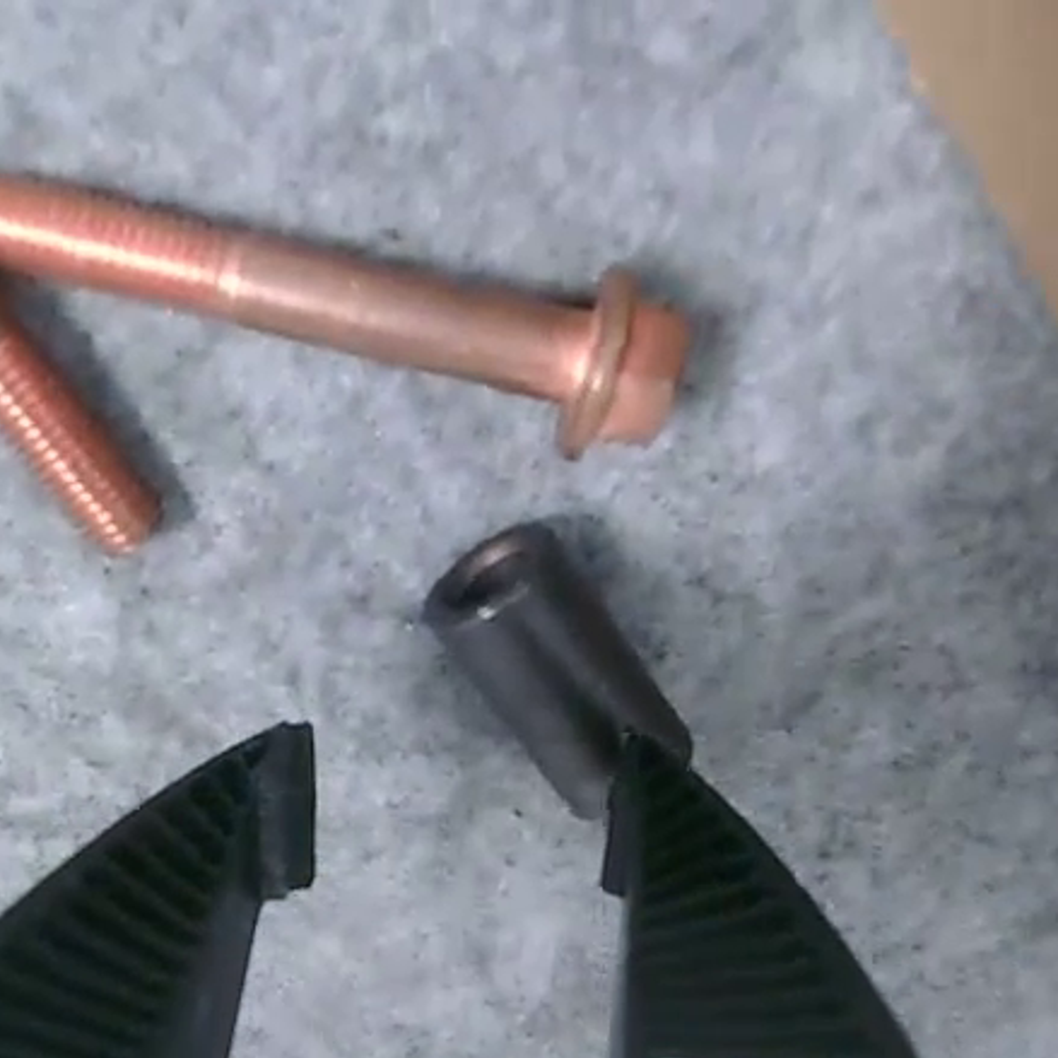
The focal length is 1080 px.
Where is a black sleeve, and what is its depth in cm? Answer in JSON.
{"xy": [543, 663], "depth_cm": 12.2}
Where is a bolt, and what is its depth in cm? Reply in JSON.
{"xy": [321, 292], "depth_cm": 11.2}
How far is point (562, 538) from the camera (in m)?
0.133
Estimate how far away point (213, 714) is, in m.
0.144
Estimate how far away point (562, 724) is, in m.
0.126
